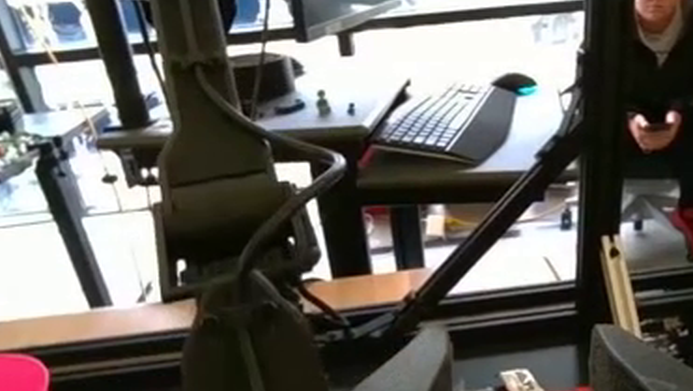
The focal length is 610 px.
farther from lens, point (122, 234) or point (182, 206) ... Point (122, 234)
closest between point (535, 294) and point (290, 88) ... Point (535, 294)
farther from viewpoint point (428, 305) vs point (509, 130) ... Point (509, 130)
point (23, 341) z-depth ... 30.0 inches
